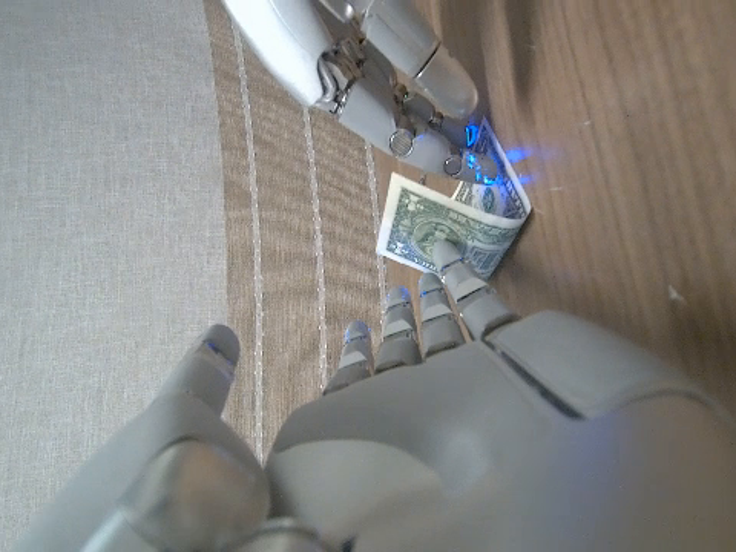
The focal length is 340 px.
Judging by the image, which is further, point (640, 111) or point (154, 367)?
point (154, 367)

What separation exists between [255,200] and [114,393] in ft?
1.201

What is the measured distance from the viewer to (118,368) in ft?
1.799

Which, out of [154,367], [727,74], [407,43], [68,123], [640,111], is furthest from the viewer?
[68,123]

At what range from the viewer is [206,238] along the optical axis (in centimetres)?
59.4

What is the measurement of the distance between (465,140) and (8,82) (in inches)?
32.97

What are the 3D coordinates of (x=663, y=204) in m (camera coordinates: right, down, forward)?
(0.094, -0.021, 0.111)

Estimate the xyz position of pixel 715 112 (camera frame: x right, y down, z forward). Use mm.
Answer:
(95, -41, 95)

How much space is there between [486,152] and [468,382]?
16.5cm

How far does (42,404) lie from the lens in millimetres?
531

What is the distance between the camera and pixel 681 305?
0.107 metres

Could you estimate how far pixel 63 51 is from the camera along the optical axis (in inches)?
24.71

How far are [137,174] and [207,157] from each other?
122mm

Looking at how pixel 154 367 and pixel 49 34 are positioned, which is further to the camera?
pixel 49 34

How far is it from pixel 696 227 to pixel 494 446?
0.316 feet

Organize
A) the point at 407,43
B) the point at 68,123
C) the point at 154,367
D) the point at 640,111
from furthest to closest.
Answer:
the point at 68,123 → the point at 154,367 → the point at 407,43 → the point at 640,111

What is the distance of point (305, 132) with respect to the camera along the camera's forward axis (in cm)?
63.9

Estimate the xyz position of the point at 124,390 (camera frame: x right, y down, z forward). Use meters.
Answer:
(-0.389, 0.168, 0.544)

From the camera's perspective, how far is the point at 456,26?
25.0 centimetres

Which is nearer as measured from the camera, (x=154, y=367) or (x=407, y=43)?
(x=407, y=43)

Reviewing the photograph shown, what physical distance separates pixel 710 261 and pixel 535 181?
0.281ft

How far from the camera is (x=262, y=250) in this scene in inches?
23.53

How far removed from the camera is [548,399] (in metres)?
0.060
